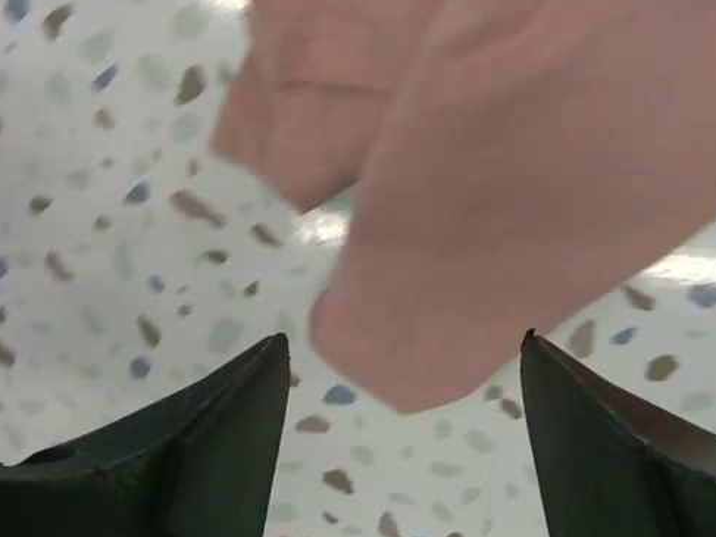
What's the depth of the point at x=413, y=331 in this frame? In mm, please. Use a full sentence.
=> The point at x=413, y=331 lies at roughly 286 mm from the camera.
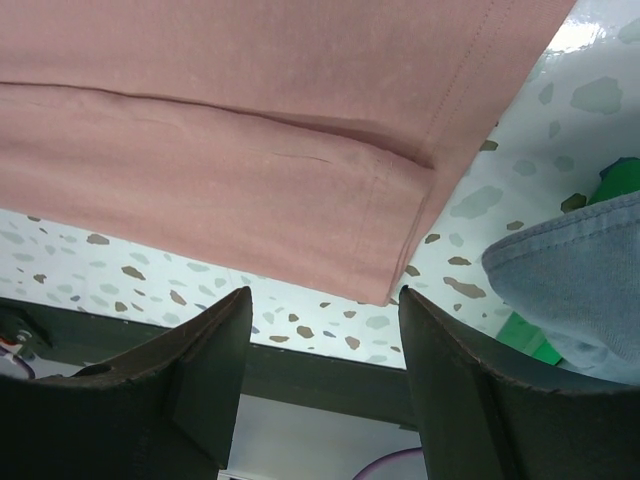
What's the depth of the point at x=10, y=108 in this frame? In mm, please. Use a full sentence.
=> The point at x=10, y=108 lies at roughly 215 mm from the camera.
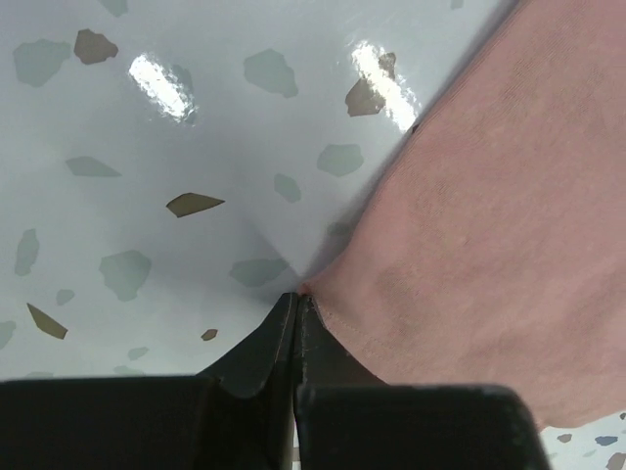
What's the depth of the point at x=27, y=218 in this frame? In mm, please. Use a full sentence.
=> The point at x=27, y=218 lies at roughly 124 mm from the camera.
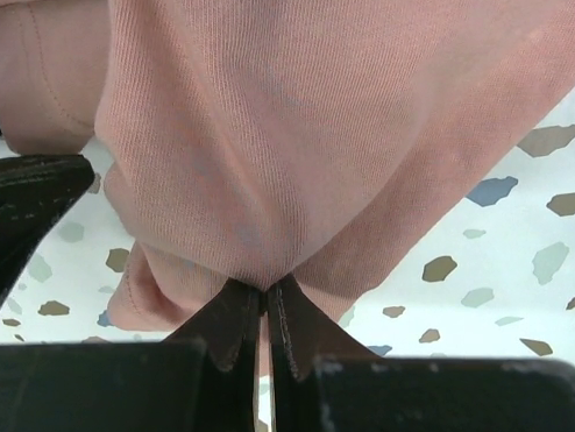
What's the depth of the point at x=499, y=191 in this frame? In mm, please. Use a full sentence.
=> The point at x=499, y=191 lies at roughly 178 mm from the camera.
